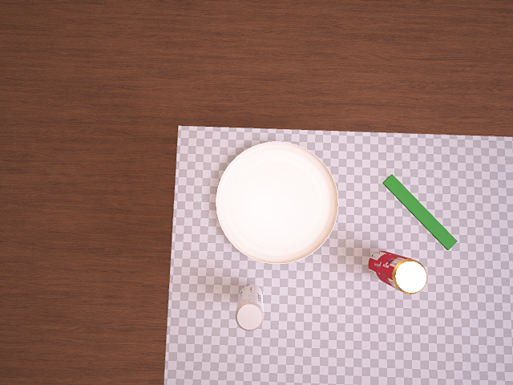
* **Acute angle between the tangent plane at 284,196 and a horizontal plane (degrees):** 0
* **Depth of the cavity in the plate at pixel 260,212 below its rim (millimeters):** 20
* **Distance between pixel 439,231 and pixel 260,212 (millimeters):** 419
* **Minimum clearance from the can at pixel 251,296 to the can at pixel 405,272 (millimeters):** 252
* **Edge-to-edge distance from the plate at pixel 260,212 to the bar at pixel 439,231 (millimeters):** 117
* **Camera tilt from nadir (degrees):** 4
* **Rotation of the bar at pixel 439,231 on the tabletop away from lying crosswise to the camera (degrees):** 47
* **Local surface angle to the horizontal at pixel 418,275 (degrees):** 0
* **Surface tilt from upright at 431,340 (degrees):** 90
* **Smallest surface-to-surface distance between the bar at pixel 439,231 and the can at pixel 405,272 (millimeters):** 103
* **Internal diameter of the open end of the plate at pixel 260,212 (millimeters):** 278
